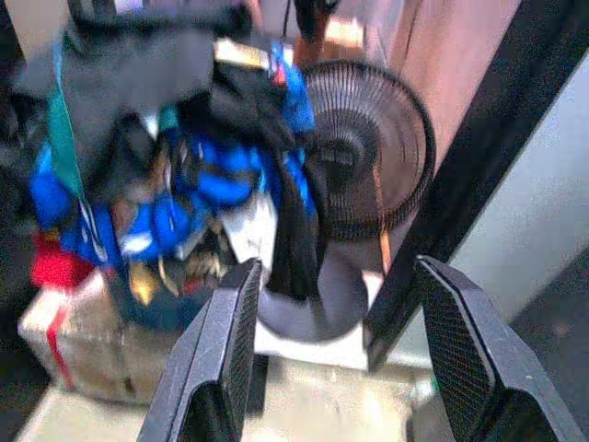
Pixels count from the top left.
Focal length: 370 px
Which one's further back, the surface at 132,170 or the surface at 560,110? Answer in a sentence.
I'd go with the surface at 560,110.
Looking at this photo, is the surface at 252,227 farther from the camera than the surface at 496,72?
no
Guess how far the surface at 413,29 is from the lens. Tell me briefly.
Close to 1157 mm.
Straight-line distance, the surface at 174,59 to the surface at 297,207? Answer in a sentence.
I get 232 mm.
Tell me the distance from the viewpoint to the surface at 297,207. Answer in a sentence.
That's 493 mm.
